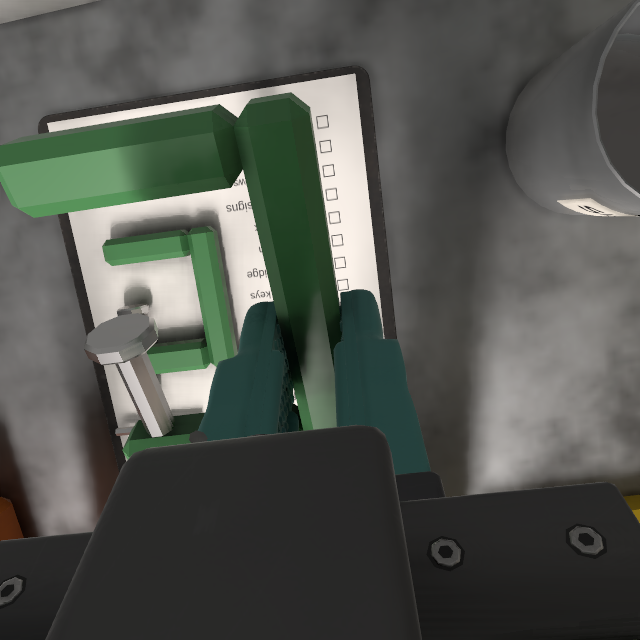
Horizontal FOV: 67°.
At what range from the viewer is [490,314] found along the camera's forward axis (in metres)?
0.344

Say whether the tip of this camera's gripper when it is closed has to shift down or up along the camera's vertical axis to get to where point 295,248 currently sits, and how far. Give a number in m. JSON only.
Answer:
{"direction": "up", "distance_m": 0.022}

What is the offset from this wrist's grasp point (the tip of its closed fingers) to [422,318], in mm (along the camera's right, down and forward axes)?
(75, -5, 189)

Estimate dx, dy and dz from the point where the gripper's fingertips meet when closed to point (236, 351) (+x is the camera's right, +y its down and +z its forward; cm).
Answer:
(-5.9, 1.9, 19.1)

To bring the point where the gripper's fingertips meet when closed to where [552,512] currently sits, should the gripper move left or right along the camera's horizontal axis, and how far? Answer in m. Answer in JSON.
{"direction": "right", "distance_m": 0.033}

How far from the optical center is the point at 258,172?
0.115 meters

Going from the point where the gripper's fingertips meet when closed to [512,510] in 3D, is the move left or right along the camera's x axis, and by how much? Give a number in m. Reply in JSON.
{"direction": "right", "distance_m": 0.028}

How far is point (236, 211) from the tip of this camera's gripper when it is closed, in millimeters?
201

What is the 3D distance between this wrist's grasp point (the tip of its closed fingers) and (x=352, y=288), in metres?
0.187

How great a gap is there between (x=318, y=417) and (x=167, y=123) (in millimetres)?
95

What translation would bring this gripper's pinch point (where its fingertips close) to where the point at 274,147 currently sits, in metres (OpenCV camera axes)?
(-0.009, -0.044, -0.047)

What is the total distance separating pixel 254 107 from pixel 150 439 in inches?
4.48

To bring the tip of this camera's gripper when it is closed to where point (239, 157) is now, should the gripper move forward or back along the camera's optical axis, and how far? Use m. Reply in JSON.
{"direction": "back", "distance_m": 0.042}

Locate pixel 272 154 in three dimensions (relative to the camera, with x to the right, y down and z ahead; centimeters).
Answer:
(-1.1, -3.8, 11.3)

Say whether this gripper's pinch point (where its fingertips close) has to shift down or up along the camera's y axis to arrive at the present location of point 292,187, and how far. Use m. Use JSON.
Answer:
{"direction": "up", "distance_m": 0.036}

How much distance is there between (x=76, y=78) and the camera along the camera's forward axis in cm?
32.7

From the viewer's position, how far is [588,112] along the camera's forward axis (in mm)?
207

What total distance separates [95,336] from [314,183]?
8.2 cm

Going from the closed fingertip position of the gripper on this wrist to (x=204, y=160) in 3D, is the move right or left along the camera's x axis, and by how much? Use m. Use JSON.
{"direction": "left", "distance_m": 0.026}

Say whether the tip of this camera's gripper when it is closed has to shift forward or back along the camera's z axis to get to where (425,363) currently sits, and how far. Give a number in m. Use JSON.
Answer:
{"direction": "forward", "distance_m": 0.196}
